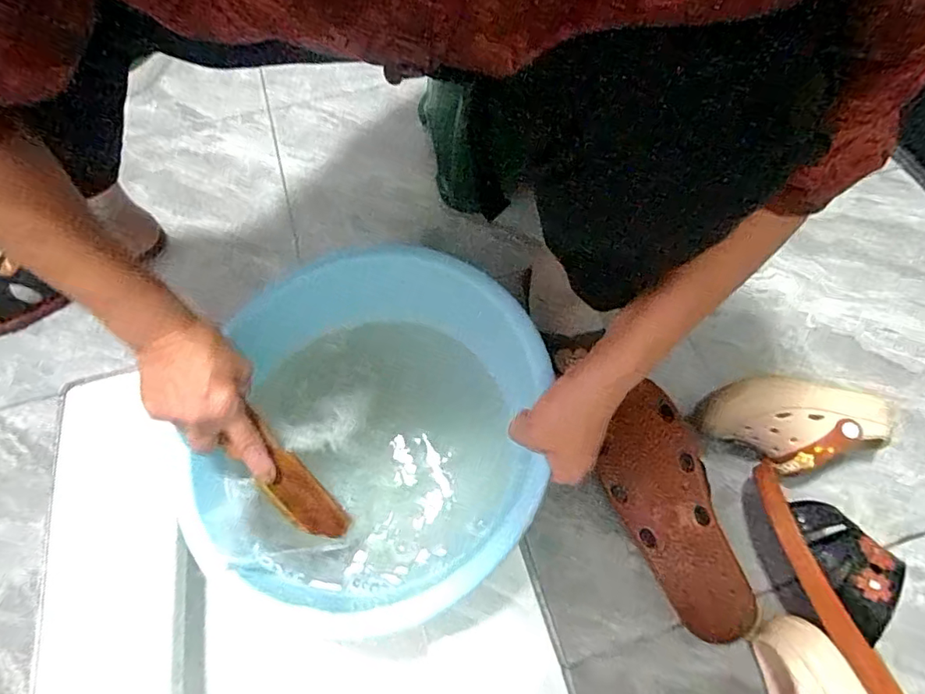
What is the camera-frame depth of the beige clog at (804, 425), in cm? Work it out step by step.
Opposite edges: (699, 402), (887, 442)
Actual span across the line of sight ≈ 18.2 cm
Span in the image = √((887 − 699)² + (442 − 402)²) = 192 px
Focal length ≈ 530 px
Distance = focal length × actual span ÷ span in the image = 530 × 18.2 ÷ 192 = 50.2 cm
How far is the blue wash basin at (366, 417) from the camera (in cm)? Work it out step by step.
Opposite edges: (364, 249), (364, 639)
Actual span across the line of sight ≈ 35.3 cm
Span in the image = 639 − 249 = 390 px
Distance = focal length × actual span ÷ span in the image = 530 × 35.3 ÷ 390 = 48.0 cm
